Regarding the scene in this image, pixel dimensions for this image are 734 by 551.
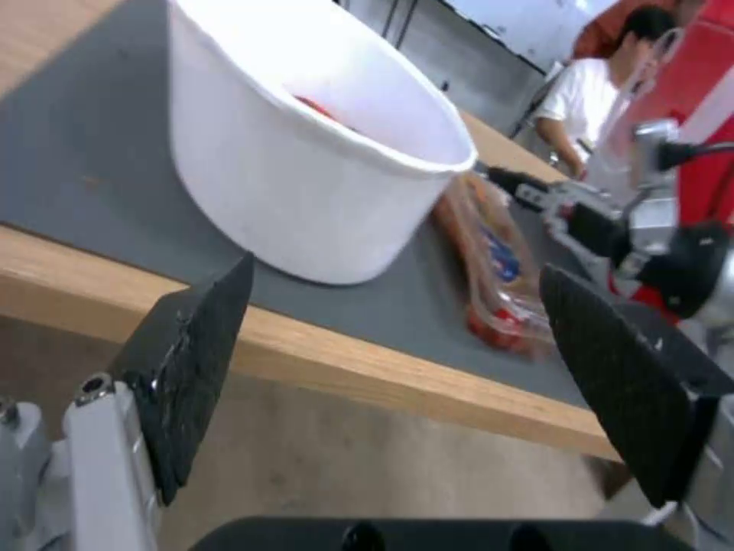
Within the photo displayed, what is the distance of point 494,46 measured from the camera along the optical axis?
301.5 cm

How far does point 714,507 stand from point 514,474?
1.426 metres

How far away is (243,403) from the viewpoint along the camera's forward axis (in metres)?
1.006

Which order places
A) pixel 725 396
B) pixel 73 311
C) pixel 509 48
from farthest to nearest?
pixel 509 48 > pixel 73 311 > pixel 725 396

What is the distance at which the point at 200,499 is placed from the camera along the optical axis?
2.665 ft

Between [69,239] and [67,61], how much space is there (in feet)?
0.466

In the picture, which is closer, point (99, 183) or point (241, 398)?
point (99, 183)

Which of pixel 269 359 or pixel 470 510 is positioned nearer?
pixel 269 359

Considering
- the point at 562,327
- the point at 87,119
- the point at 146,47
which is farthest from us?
the point at 146,47

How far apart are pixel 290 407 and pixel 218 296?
1.012m

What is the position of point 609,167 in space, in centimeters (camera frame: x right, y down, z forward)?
(31.4, -10.7, 47.4)

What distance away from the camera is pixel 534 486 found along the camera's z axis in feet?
4.369

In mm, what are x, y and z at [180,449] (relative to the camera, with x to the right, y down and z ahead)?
(-42, 29, 84)

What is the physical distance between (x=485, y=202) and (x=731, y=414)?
358 millimetres

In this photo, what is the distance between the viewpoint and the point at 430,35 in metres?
2.903

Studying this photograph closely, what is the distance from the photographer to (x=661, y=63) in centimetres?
42.6

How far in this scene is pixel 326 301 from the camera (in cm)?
25.6

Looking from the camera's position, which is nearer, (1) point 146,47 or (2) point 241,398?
(1) point 146,47

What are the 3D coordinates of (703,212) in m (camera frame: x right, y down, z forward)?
(0.350, -0.052, 0.381)

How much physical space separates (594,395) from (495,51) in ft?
11.212

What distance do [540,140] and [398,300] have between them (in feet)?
7.030

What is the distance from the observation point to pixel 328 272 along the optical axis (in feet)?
0.835

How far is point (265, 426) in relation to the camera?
99.1cm
